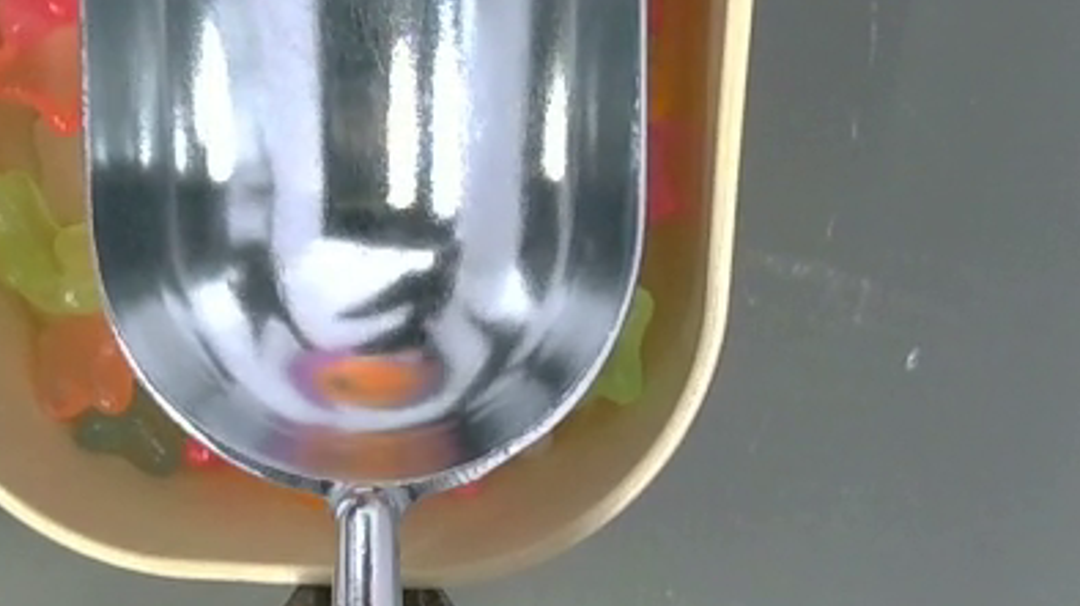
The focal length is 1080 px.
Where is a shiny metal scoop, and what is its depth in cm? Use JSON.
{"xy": [365, 94], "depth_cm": 11.0}
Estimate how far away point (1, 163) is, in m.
0.146
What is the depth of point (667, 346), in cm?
12.6
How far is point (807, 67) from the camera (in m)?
0.147
